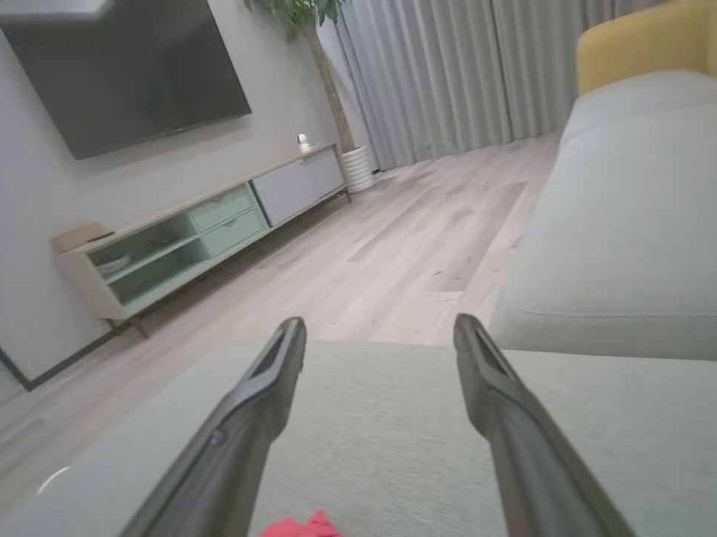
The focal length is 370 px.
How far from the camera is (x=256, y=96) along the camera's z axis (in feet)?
9.304

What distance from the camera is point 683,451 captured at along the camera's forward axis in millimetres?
205

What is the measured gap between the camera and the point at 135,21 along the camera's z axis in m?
2.120

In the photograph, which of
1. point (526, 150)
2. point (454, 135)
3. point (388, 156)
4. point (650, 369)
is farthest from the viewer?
point (388, 156)

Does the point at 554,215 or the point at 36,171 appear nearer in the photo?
the point at 554,215

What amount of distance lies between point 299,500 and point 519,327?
34.7 cm

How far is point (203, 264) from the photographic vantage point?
6.837 feet

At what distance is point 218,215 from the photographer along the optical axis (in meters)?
2.179

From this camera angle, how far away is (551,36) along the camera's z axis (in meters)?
2.865

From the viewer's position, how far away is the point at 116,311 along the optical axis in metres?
1.773

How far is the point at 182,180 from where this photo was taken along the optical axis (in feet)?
7.635

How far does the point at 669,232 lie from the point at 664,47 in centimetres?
217.5

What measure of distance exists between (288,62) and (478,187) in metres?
1.949

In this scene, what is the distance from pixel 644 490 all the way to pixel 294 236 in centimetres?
266.9

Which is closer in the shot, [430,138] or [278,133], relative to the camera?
[278,133]

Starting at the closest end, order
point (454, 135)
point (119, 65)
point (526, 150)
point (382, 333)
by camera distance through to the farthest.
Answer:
point (382, 333) → point (119, 65) → point (526, 150) → point (454, 135)

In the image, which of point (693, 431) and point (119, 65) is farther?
point (119, 65)

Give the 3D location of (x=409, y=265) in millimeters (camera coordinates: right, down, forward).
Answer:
(219, -10, 1567)

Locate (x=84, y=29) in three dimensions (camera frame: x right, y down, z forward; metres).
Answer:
(-1.365, -1.192, 1.906)

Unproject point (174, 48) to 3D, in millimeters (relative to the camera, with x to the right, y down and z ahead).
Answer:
(-1088, -1305, 2286)

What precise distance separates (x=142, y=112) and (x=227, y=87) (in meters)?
0.652

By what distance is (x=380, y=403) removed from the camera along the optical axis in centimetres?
34.0

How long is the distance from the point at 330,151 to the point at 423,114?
121.9 centimetres
